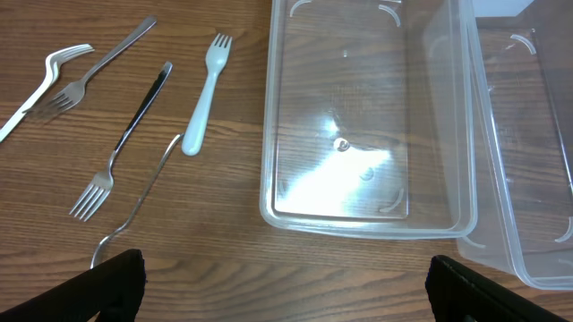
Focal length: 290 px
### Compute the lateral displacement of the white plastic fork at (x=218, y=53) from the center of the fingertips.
Around 8.6 cm to the left.

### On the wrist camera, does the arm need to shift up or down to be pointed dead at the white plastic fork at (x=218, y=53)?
In the picture, up.

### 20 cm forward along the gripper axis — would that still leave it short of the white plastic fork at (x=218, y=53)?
yes

